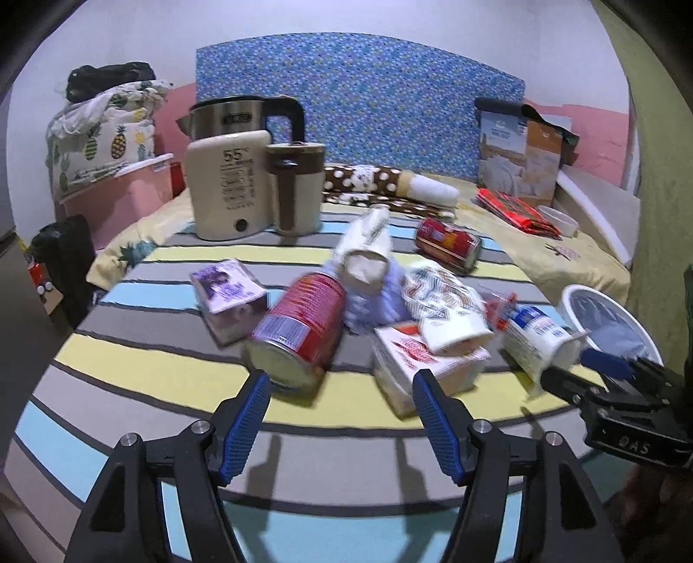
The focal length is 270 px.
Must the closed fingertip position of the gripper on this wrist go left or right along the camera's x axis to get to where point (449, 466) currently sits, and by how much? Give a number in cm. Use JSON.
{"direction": "right", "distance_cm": 3.3}

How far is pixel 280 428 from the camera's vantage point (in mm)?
148

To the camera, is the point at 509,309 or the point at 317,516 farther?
the point at 509,309

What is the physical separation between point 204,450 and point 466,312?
0.171 metres

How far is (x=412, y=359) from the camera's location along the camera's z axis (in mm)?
156

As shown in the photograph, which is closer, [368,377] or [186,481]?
[186,481]

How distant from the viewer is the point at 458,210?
2.778ft

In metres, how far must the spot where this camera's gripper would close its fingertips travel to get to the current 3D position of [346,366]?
0.064

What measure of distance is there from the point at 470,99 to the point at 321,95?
84.2 centimetres

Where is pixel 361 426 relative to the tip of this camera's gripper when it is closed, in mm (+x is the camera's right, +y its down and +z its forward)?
(11, 42, 23)

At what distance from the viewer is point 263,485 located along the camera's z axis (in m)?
0.116

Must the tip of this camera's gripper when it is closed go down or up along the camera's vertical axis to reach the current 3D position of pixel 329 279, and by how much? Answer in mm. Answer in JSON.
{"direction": "up", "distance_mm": 53}

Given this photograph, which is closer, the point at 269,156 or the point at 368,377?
the point at 368,377

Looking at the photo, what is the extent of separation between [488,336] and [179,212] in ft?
2.735

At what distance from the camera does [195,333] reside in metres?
0.207

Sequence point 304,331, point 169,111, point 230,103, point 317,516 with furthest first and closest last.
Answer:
point 169,111, point 230,103, point 304,331, point 317,516

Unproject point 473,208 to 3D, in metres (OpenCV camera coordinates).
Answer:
(0.505, -0.372, 0.903)

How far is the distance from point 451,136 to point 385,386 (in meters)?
1.560

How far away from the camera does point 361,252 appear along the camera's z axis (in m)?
0.202

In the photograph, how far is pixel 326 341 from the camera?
17.2 centimetres

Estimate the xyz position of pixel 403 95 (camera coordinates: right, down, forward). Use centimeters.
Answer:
(32.0, -111.1, 107.2)

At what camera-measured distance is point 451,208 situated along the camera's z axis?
734 mm

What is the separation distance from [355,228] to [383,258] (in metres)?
0.066

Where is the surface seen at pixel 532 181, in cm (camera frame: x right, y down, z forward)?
(92.7, -60.1, 96.4)

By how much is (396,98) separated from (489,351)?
1438 millimetres

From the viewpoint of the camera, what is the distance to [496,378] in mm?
185

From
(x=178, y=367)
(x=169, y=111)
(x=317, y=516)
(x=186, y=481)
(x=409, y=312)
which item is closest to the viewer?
(x=186, y=481)
